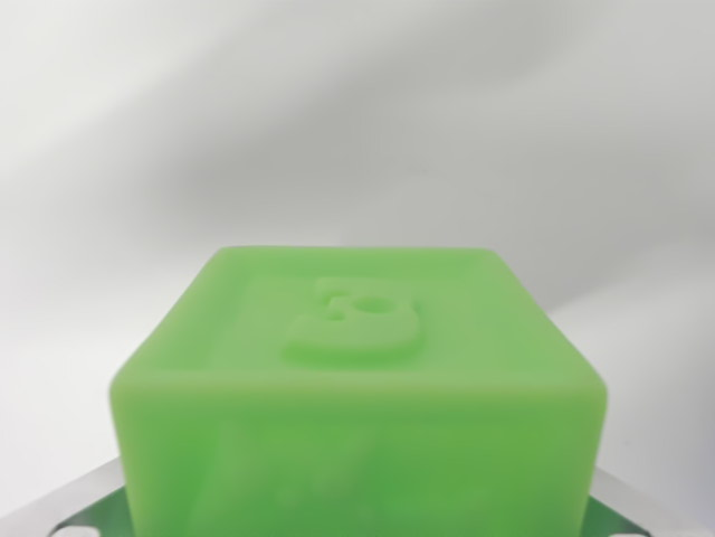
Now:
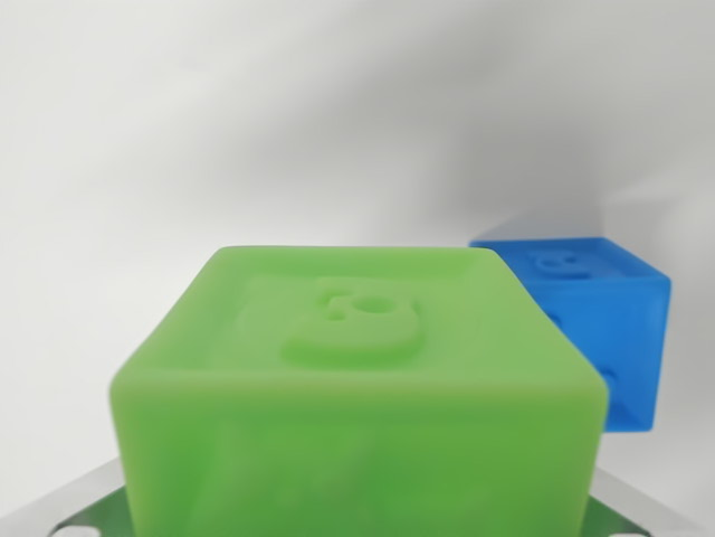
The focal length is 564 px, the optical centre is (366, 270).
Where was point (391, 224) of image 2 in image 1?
[671, 367]
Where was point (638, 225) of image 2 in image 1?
out of view
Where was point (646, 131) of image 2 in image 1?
out of view
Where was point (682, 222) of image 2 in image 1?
out of view
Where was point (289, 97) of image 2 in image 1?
[556, 208]
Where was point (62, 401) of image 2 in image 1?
out of view
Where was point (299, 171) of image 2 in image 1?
[556, 301]
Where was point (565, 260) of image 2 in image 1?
out of view
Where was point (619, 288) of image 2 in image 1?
out of view
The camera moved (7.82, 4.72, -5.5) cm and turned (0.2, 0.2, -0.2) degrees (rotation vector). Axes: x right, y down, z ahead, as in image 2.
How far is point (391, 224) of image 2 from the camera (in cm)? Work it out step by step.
Same point in image 1: (671, 367)
Lens distortion: small
With the camera's turn undone = (671, 367) rotated by (-0.2, -0.2, 0.2) degrees = (668, 370)
Disparity in x = 668 - 391 = 277 px
Pixels from centre = 668 - 366 = 302 px
Depth = (focal length * move right - pixels from centre * move ahead) / disparity = (564 * 7.82 - 302 * (-5.5)) / 277 = (4410.48 - (-1661)) / 277 = 6071.48 / 277 = 21.9 cm
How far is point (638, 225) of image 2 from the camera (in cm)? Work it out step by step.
Same point in image 1: out of view, so can't triangulate
Depth ~ 22.0 cm
